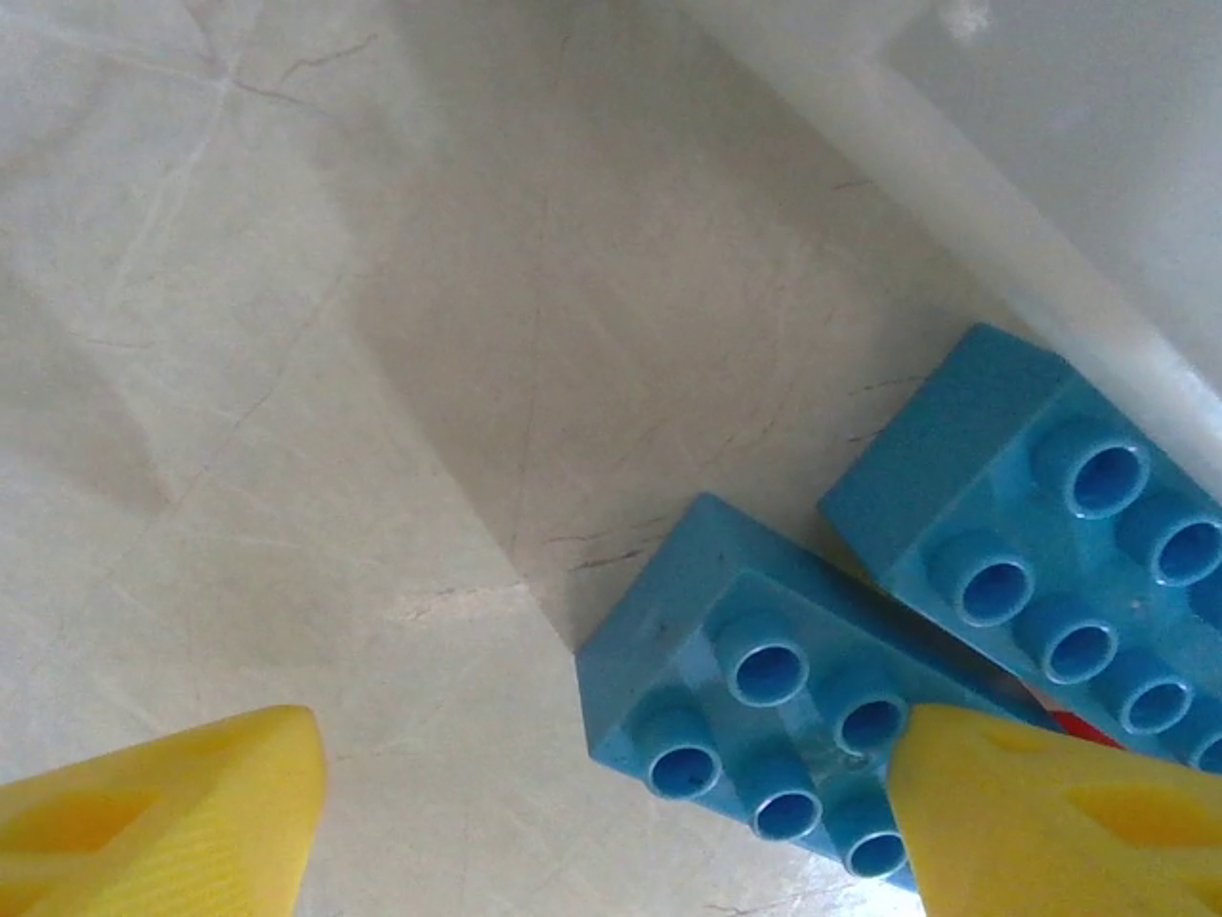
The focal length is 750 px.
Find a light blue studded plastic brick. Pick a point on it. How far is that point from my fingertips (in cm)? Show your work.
Where the fingertips would meet: at (606, 745), depth ≈ 9.3 cm
Light blue studded plastic brick: at (1012, 507), depth ≈ 8.2 cm
Ahead = object depth - fingertip depth = 8.2 - 9.3 = -1.1 cm
Right of the fingertips ≈ 4.4 cm
Down from the fingertips ≈ -3.0 cm
Distance = √(ahead² + right² + down²) = √((-1.1)² + 4.4² + (-3.0)²) = 5.4 cm
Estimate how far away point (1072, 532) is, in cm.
8.3
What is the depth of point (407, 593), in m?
0.100
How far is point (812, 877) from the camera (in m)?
0.133
